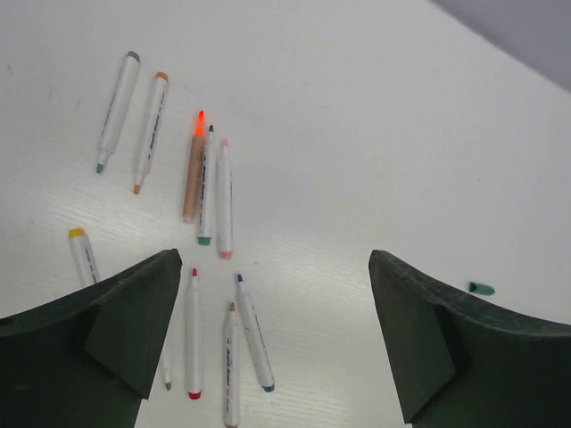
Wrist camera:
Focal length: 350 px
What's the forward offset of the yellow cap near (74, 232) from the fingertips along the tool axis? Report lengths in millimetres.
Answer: 91 mm
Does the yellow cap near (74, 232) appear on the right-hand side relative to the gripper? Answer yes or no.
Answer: no
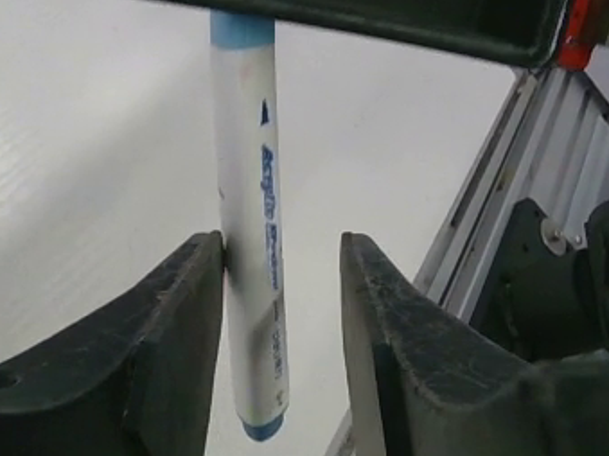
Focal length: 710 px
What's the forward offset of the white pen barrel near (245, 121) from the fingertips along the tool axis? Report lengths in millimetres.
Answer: 9 mm
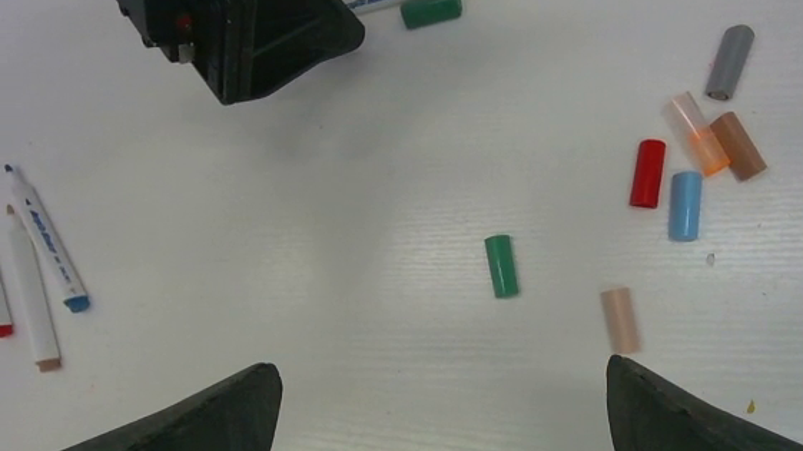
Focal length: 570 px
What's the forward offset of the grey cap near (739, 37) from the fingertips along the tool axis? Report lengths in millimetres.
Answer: 168 mm
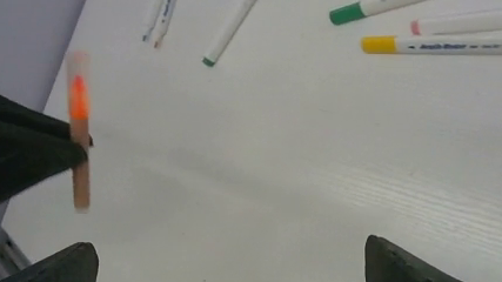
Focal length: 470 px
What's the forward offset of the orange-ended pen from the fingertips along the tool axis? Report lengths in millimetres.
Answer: 128 mm
